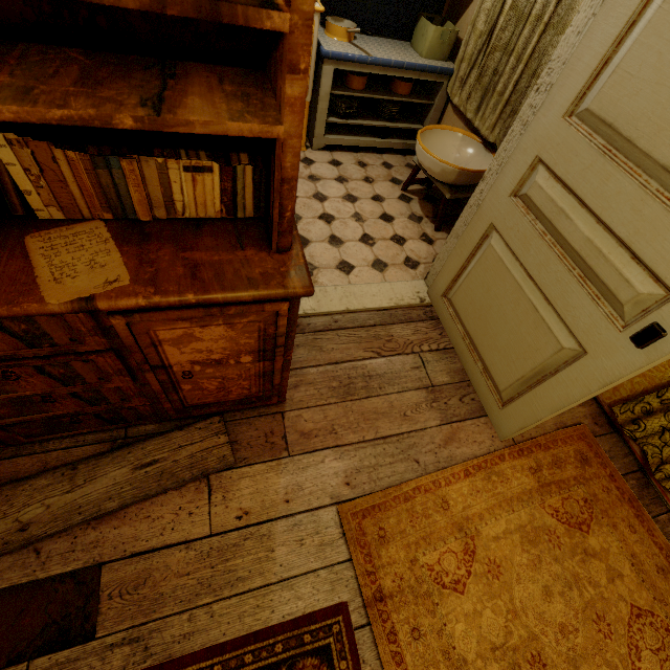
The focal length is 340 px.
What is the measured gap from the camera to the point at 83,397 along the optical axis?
133 centimetres

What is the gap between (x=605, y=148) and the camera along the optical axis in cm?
125

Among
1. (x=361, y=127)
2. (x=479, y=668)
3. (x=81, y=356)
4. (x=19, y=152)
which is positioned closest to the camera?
(x=19, y=152)

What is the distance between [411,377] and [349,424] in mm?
520

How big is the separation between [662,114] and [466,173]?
1.58 m

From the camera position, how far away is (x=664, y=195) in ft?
3.62

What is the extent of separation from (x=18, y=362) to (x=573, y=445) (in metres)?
2.64

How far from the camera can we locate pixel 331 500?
5.25 feet

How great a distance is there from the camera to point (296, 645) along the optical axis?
1.29 meters

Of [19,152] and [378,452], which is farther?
[378,452]

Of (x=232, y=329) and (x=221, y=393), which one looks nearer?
(x=232, y=329)

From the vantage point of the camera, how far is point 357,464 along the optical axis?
5.64 ft

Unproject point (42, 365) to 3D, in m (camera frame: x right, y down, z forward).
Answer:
(-0.94, 0.10, 1.08)

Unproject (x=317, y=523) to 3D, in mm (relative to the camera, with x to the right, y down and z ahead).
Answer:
(-79, 867, 1537)

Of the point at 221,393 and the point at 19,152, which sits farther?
the point at 221,393

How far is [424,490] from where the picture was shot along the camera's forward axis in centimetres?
169

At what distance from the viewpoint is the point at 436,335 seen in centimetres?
230

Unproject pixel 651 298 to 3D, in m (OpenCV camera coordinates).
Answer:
(1.10, -0.13, 1.16)

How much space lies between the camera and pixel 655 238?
1.12 m

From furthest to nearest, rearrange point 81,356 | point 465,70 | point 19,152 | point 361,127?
1. point 361,127
2. point 465,70
3. point 81,356
4. point 19,152

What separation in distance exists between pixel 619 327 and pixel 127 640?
2158 millimetres

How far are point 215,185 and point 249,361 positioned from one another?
67cm

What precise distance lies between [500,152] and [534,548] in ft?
6.54
